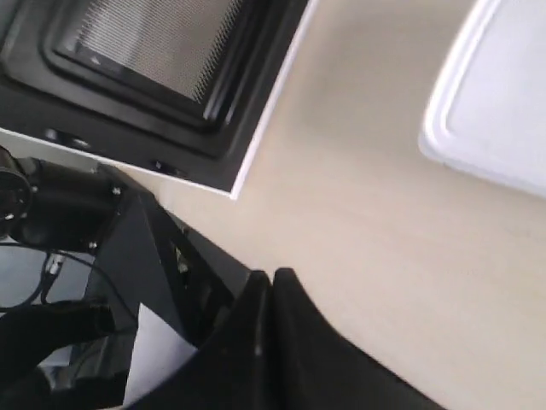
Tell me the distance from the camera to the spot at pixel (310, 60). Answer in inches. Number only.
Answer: 15.8
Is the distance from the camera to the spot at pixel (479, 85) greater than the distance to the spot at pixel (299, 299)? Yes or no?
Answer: Yes.
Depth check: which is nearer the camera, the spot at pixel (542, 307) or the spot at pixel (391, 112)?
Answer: spot at pixel (542, 307)
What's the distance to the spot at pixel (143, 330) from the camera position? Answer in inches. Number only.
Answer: 13.7
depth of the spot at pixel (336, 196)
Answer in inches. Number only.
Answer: 13.5
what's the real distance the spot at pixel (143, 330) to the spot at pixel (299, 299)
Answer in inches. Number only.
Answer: 11.4
